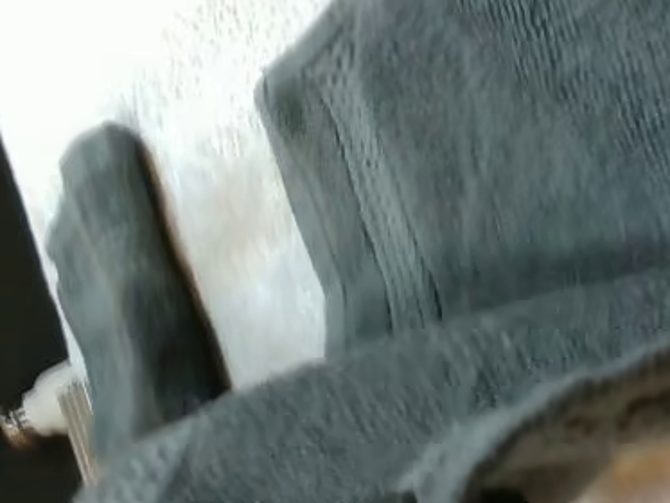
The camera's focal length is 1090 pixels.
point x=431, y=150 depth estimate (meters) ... 0.33
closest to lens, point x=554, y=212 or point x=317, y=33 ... point x=554, y=212
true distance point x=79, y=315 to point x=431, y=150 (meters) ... 0.33
